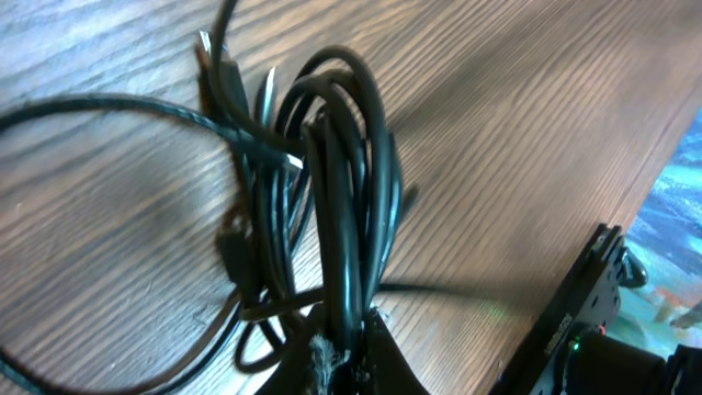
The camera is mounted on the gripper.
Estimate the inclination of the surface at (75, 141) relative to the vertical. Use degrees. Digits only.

90

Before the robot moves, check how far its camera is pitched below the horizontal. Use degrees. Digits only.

56

